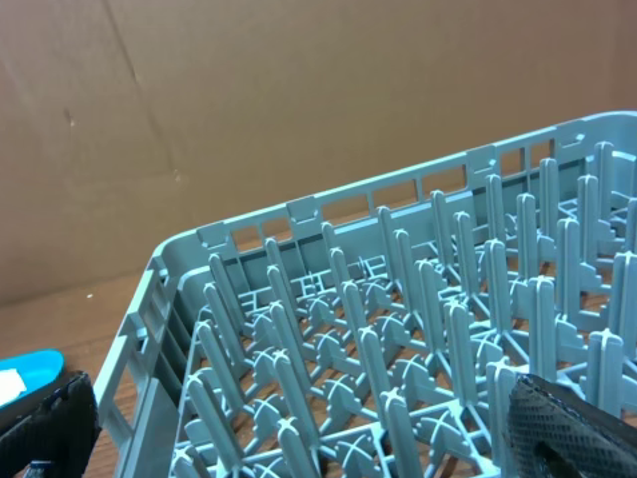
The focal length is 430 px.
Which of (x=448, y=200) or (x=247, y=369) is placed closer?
(x=247, y=369)

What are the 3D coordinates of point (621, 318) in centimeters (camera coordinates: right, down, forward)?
(20.0, 5.2, 29.2)

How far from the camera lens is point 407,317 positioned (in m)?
0.397

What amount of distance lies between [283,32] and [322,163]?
0.556 ft

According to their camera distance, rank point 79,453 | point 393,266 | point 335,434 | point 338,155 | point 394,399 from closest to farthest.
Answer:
point 79,453
point 394,399
point 335,434
point 393,266
point 338,155

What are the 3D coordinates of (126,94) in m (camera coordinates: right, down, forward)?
(-0.239, -0.180, 0.526)

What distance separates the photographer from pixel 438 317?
0.345 meters

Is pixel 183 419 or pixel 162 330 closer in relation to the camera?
pixel 183 419

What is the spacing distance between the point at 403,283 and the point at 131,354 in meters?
0.242

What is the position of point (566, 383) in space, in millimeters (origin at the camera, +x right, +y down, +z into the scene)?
(166, 97, 295)

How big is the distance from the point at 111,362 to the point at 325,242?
0.764 ft

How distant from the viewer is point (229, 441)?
27.7cm

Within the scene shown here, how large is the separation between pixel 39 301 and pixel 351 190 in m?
0.515

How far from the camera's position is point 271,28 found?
1.671ft

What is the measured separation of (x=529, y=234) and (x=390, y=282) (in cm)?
13.5

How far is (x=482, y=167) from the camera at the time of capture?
1.445 ft

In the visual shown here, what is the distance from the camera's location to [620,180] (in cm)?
46.1

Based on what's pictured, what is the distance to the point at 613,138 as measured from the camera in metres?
0.494

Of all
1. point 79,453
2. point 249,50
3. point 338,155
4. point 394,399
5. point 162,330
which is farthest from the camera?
point 338,155

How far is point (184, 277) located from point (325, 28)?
0.333m

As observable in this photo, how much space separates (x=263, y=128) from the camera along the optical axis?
0.562 metres

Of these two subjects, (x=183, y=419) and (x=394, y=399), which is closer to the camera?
(x=394, y=399)

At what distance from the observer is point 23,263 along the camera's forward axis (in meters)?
0.616
